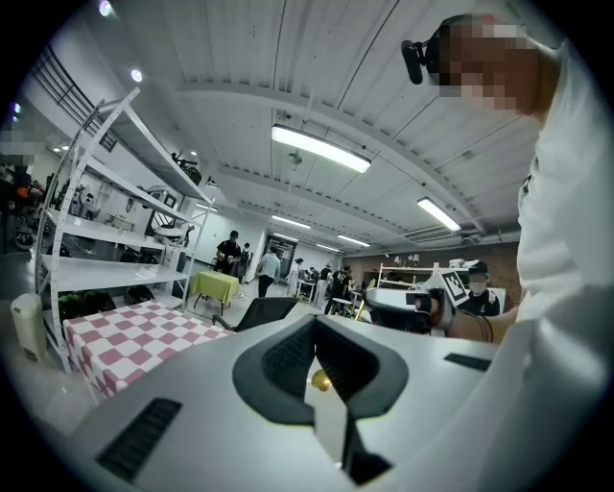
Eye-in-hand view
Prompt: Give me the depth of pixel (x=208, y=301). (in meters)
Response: I'd estimate 2.723 m.

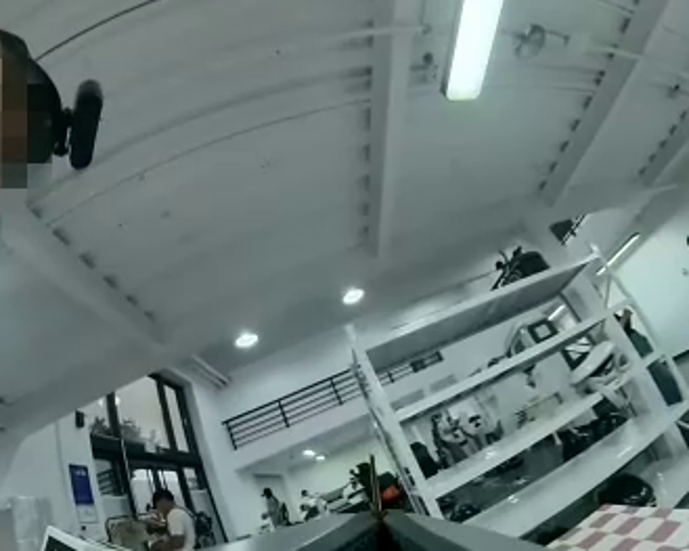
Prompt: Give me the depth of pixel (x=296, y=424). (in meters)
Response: I'd estimate 5.517 m.

